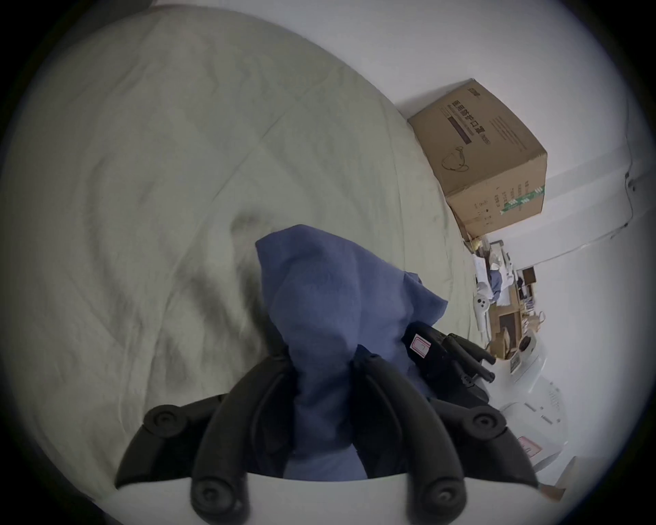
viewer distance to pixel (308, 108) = 0.216m
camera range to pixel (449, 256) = 0.426m
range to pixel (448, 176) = 0.646m
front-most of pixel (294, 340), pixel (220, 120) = Pixel (294, 340)
